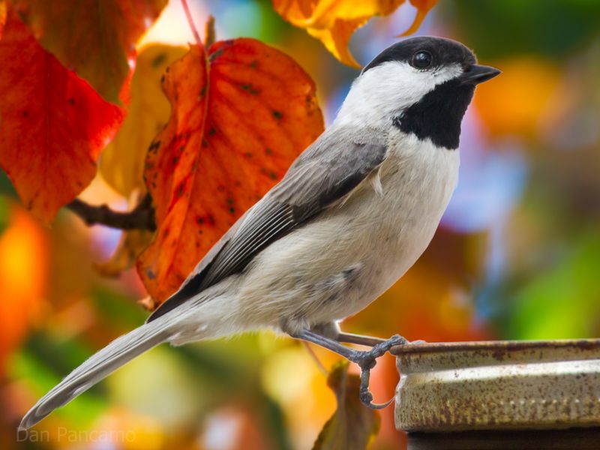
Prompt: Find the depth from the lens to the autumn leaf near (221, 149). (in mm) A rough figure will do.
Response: 236

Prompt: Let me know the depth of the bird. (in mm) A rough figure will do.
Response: 270

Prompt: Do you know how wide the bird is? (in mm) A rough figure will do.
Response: 43

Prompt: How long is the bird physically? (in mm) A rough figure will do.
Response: 126

